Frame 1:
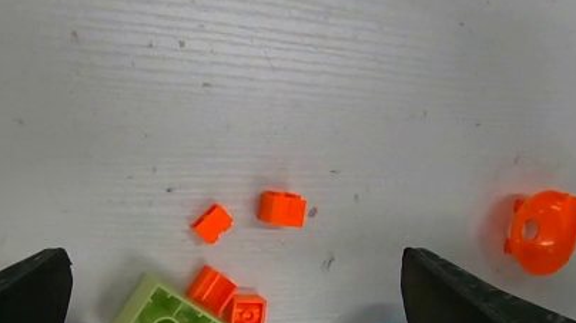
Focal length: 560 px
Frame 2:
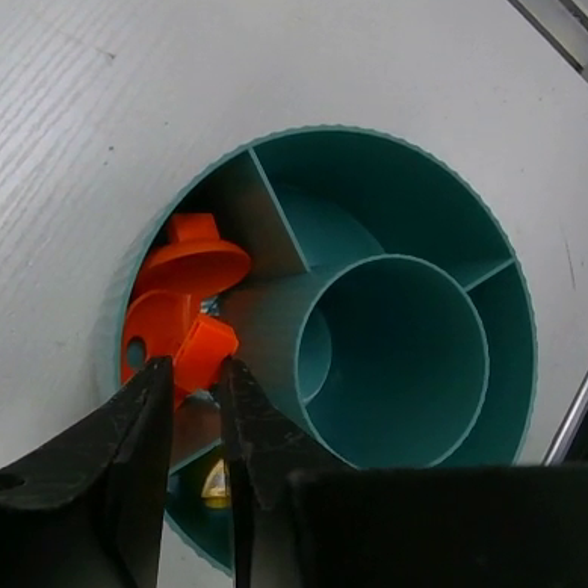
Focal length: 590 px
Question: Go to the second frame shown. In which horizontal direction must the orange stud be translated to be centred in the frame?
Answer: right

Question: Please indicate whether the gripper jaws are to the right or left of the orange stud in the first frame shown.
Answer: left

